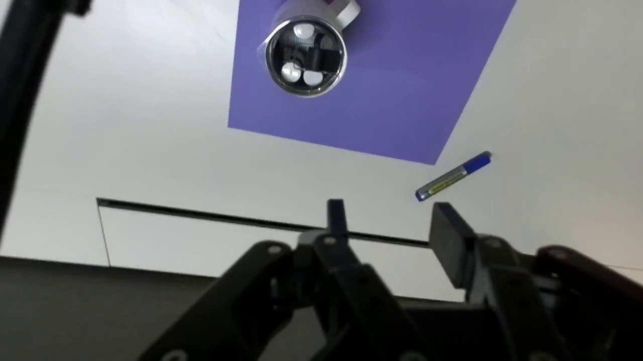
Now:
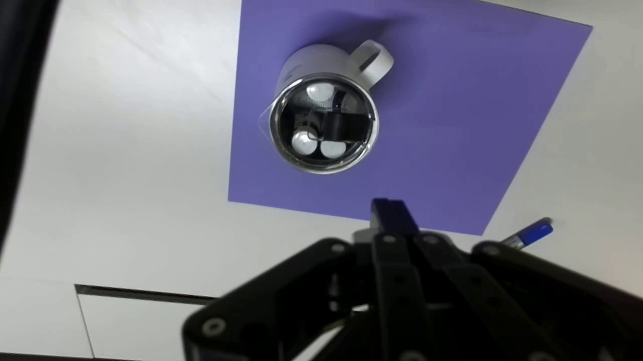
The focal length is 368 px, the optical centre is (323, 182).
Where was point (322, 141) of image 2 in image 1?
[305, 71]
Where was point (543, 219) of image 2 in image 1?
[483, 153]
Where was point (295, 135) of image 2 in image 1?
[284, 65]
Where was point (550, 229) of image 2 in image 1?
[489, 161]
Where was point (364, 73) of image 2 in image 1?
[338, 18]
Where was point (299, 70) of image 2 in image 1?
[288, 13]
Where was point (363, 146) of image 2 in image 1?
[336, 75]
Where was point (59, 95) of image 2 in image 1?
[90, 29]
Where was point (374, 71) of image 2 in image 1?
[345, 16]
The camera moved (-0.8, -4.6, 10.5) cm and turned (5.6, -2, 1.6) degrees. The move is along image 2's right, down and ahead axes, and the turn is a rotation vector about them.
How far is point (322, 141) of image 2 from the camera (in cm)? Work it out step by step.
Same point in image 1: (305, 71)
Lens distortion: small
With the camera's turn undone = (305, 71) rotated by (-5.6, 2, -1.6) degrees = (316, 110)
Shift in y = 110 − 141 = -31 px
Pixels from centre = 110 − 182 = -72 px
Depth = (focal length × move down − pixels from centre × move ahead) / shift = (368 × (-4.6) − (-72) × 10.5) / (-31) = (-1692.8 − (-756)) / (-31) = -936.8 / (-31) = 30.2 cm
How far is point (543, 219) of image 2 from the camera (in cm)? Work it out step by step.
Same point in image 1: (483, 153)
Lens distortion: small
With the camera's turn undone = (483, 153) rotated by (-5.6, 2, -1.6) degrees = (498, 184)
Shift in x = 498 − 543 = -45 px
Pixels from centre = 498 − 323 = 175 px
Depth = (focal length × move right − pixels from centre × move ahead) / shift = (368 × (-0.8) − 175 × 10.5) / (-45) = (-294.4 − 1837.5) / (-45) = -2131.9 / (-45) = 47.4 cm
